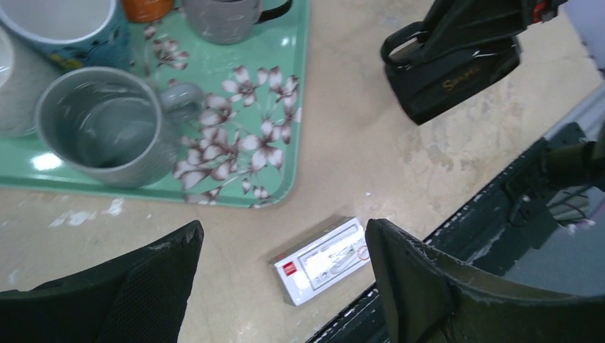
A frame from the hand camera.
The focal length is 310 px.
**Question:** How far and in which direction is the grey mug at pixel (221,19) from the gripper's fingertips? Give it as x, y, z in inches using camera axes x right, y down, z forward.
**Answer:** (-3.2, -7.3, 6.7)

